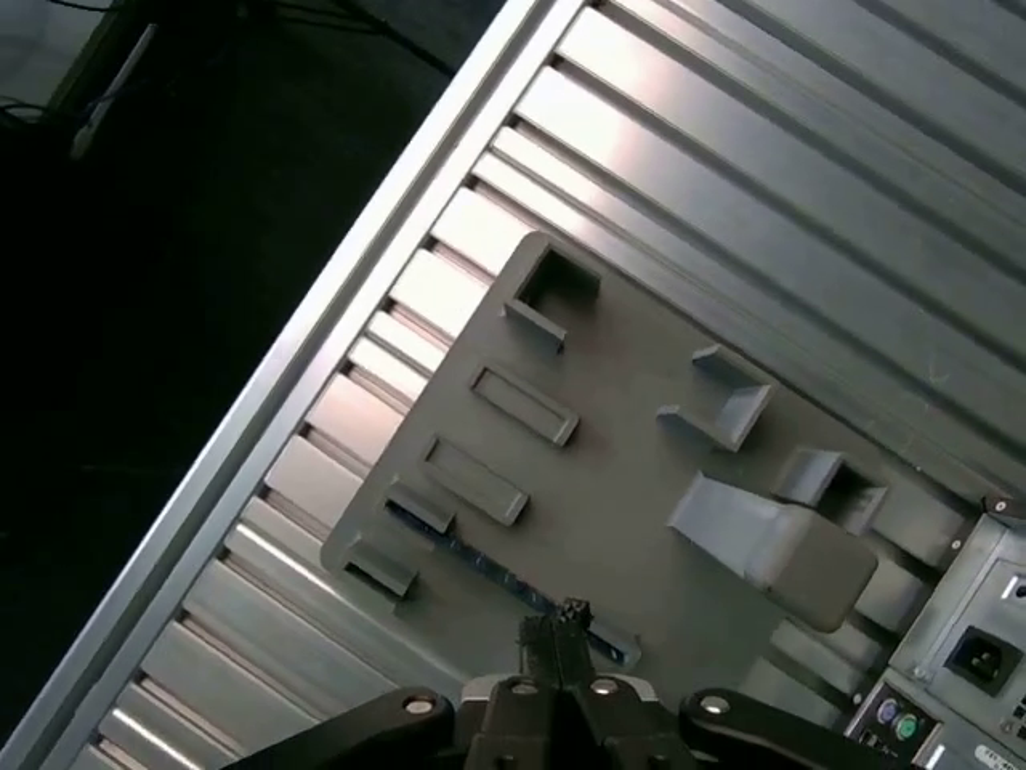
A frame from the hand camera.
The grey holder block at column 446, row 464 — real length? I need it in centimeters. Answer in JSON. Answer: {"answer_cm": 6}
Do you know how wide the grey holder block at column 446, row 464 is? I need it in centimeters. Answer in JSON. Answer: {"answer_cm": 2}
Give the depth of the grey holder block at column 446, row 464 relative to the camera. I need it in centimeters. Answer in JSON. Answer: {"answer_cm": 32}
